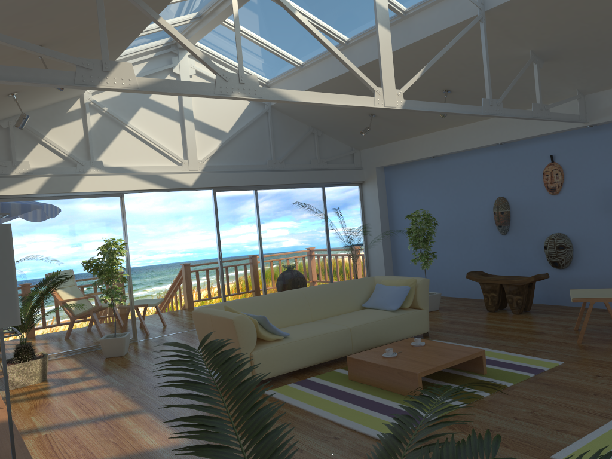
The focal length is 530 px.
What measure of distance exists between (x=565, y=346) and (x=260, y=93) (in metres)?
3.65

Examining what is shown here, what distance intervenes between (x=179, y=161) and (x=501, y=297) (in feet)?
15.4

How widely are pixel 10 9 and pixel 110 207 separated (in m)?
4.06

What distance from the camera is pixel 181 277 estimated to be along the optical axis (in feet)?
31.8

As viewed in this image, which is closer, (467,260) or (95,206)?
(95,206)

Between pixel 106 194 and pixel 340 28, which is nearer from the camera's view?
pixel 340 28

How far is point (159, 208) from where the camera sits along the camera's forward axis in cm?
1386

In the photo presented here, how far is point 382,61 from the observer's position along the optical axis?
4.29m

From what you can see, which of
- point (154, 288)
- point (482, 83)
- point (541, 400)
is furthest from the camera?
point (154, 288)

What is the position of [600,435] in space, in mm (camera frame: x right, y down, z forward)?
(1681, 1173, 3020)

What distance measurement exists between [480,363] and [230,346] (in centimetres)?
207

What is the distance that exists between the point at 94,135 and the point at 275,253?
3125 mm

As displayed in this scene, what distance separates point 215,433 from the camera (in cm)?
126

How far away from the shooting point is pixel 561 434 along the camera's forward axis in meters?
3.11

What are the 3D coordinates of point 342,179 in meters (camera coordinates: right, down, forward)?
(0.62, -0.85, 9.07)

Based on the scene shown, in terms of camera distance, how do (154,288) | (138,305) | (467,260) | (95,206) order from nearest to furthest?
(95,206)
(138,305)
(467,260)
(154,288)

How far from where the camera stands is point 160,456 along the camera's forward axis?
3.30m

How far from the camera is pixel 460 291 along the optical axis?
8.12 metres

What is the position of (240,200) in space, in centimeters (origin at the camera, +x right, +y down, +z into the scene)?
(-99, -44, 800)

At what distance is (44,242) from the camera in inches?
255

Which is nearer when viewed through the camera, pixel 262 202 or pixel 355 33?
pixel 355 33

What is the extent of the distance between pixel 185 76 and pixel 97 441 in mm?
5314

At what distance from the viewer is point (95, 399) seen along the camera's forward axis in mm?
4618
